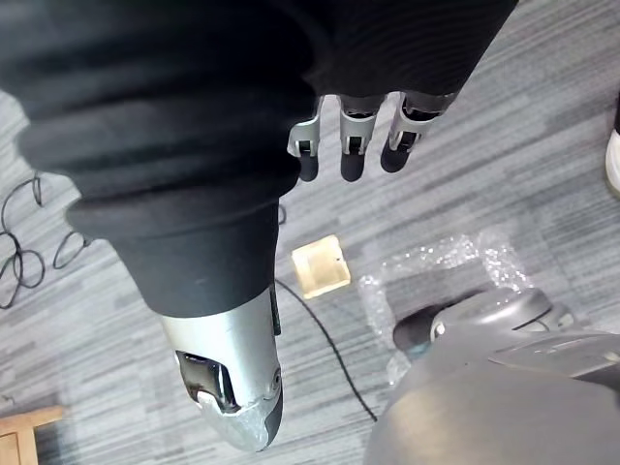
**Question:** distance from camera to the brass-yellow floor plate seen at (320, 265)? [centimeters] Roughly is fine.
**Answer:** 65 centimeters.

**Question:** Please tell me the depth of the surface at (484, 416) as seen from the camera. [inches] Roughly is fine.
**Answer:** 3 inches.

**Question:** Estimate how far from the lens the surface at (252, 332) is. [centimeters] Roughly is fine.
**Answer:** 7 centimeters.

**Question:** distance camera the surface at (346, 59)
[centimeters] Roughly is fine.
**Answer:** 7 centimeters.

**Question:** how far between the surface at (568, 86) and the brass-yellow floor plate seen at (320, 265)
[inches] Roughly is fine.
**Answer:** 23 inches.

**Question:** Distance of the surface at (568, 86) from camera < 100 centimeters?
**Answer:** Yes.

